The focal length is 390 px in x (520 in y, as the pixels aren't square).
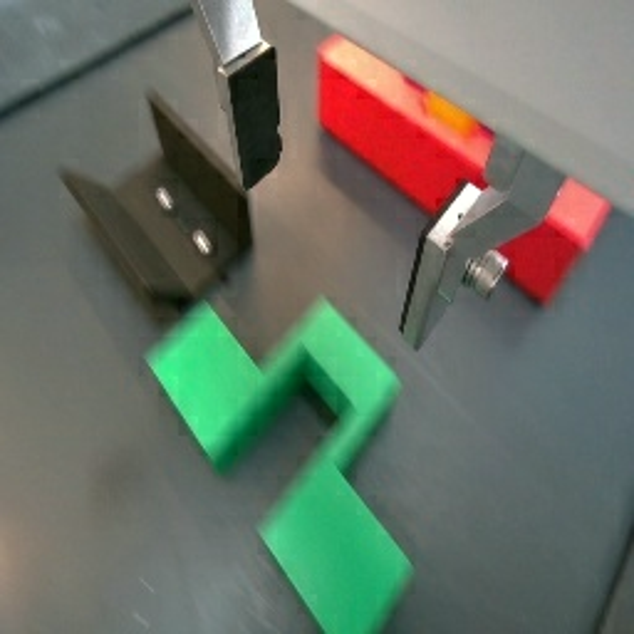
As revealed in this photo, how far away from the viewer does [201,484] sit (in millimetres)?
228

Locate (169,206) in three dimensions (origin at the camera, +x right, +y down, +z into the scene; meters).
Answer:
(-0.113, -0.066, 0.310)

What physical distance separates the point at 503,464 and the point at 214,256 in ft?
0.736

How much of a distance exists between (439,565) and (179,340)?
0.584 ft

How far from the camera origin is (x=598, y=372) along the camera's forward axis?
263mm

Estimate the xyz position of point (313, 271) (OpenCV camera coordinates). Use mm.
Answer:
(2, -26, 297)

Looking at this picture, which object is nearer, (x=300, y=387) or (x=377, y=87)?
(x=300, y=387)

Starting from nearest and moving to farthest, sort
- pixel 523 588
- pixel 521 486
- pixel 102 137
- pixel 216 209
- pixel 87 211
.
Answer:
pixel 523 588 → pixel 521 486 → pixel 87 211 → pixel 216 209 → pixel 102 137

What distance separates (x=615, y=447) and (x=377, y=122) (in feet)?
0.781

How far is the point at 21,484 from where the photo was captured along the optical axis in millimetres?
227

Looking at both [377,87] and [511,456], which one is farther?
[377,87]

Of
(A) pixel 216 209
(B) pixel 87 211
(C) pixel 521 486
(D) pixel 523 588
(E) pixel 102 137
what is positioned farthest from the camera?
(E) pixel 102 137

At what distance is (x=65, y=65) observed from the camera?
38.8cm

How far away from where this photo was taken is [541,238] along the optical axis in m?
0.258

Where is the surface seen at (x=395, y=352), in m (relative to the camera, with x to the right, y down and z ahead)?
(0.059, 0.019, 0.267)

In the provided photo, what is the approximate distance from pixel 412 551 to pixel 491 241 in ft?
0.514

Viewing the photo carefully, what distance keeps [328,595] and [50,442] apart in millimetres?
184

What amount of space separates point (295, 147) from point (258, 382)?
0.199m

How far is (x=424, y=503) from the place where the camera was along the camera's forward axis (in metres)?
0.225

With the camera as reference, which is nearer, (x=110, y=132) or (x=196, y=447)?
(x=196, y=447)

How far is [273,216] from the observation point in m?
0.320

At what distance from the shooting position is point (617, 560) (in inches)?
8.42

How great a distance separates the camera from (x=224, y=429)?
0.211 meters
